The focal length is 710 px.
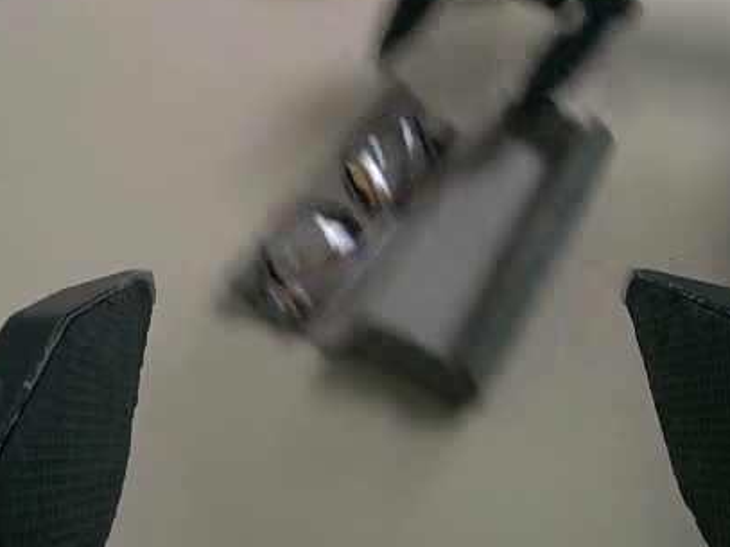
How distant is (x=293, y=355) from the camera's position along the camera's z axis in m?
0.303

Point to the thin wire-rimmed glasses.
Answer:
(379, 167)

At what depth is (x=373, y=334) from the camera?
0.943 ft

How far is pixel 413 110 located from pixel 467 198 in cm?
7.2

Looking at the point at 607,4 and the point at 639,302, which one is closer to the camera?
the point at 639,302

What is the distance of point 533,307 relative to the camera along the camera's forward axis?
0.308m

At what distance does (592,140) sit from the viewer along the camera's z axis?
341 mm

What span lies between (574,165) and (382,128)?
97 millimetres

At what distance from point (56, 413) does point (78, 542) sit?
0.049 ft

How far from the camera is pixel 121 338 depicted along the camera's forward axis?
0.293ft

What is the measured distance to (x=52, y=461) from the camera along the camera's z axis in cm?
6.7

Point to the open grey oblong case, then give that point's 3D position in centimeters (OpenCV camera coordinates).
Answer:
(469,275), at (4.2, 0.0, 29.5)

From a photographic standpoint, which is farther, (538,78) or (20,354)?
(538,78)

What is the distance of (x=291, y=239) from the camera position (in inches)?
12.66

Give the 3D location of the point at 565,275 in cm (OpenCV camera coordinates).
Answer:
(8.8, 0.0, 31.7)

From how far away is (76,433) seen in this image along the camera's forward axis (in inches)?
2.87

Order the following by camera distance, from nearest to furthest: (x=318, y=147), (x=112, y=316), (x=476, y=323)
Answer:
(x=112, y=316)
(x=476, y=323)
(x=318, y=147)

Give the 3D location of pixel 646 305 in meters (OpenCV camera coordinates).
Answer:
(0.039, 0.004, 0.102)

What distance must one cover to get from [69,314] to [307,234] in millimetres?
251
